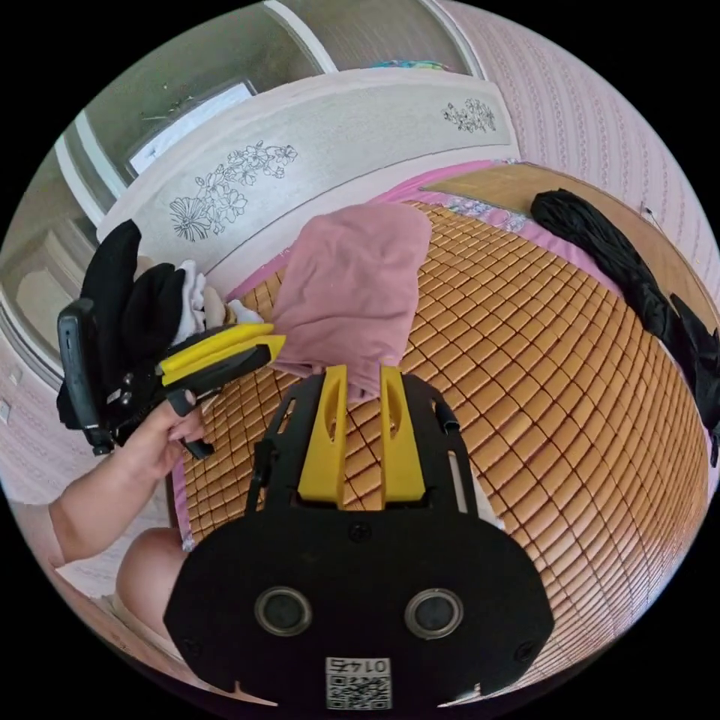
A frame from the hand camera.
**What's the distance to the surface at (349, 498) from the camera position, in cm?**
Roughly 22.0 cm.

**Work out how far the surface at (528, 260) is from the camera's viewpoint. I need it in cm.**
Roughly 31.1 cm.

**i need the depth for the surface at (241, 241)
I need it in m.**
Roughly 0.539 m.

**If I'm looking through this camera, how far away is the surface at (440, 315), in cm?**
Roughly 31.3 cm.

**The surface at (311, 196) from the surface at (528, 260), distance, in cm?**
Roughly 65.0 cm.

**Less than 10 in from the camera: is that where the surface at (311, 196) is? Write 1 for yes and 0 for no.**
0

